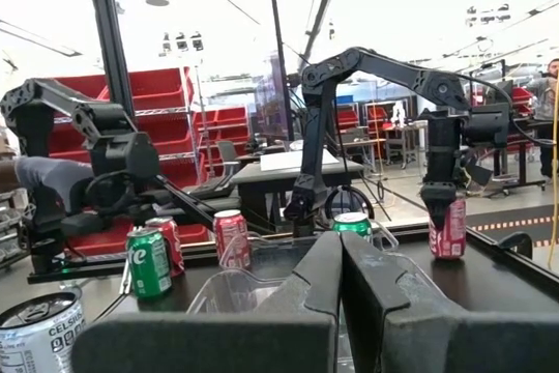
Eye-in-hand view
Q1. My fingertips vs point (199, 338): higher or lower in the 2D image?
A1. higher

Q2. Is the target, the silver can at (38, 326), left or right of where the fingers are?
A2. left

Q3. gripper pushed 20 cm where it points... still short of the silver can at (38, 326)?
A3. no

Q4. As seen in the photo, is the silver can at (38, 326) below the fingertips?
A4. yes

